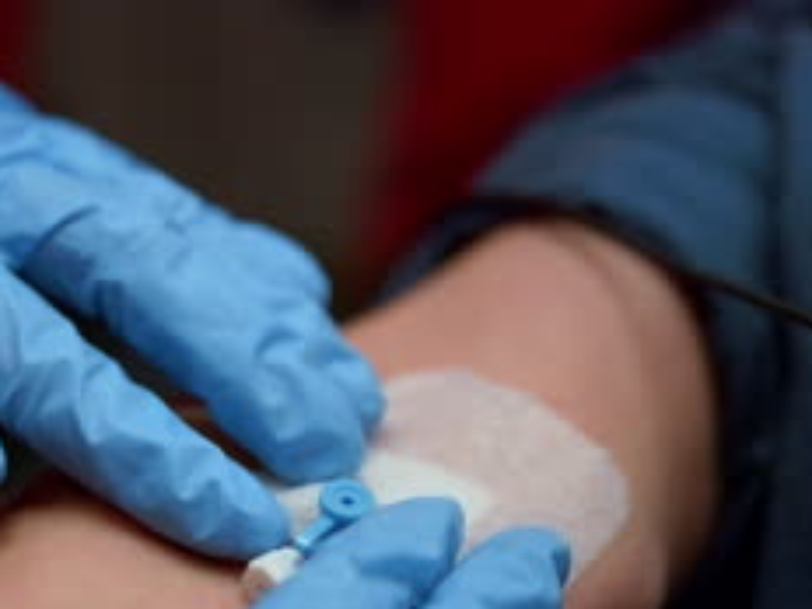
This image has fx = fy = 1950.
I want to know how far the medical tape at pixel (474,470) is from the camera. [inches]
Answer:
15
